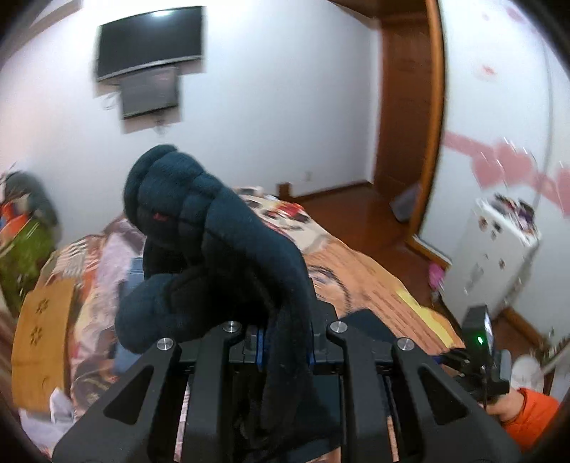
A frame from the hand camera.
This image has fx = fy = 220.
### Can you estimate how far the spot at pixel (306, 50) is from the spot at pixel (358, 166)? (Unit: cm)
Around 131.8 cm.

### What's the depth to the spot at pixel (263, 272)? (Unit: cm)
Around 7.8 cm.

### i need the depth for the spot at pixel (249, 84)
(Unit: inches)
Around 50.3 in.

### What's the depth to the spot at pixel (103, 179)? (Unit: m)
Around 1.037 m.

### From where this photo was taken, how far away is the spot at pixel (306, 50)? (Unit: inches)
Around 52.0 in.

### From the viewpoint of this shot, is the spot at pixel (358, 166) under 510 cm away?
Yes.

